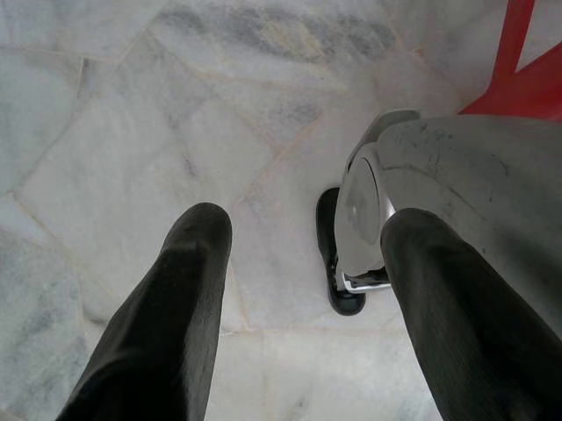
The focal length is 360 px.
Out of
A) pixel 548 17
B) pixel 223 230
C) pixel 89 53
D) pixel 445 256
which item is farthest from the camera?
pixel 89 53

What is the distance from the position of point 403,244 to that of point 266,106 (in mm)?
530

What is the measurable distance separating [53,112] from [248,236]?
412 millimetres

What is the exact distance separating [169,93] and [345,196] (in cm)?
42.3

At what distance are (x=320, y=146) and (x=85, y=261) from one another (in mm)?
455

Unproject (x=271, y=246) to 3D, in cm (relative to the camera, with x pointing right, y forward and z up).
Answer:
(-1.9, 59.2, -5.6)

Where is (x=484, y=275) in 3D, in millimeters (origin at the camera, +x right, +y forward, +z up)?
(38, 67, -12)

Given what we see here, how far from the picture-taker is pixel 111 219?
623 mm

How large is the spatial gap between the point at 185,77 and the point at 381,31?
32.6cm

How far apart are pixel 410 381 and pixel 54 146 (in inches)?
28.64

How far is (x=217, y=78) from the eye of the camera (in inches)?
23.32

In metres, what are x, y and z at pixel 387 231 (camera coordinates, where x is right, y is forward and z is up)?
(0.030, 0.102, -0.006)

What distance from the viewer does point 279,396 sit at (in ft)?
1.965

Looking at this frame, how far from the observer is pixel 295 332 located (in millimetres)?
592

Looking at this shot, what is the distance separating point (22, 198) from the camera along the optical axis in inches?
25.28

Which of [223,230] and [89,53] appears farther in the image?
[89,53]

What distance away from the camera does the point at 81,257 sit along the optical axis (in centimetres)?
63.2

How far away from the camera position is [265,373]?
600mm

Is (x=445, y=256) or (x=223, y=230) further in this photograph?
(x=223, y=230)

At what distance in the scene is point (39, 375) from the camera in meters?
0.650

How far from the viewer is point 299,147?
0.581m

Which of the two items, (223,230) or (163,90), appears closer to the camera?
(223,230)

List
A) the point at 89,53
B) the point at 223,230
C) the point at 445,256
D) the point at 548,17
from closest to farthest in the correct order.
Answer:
the point at 445,256, the point at 223,230, the point at 548,17, the point at 89,53
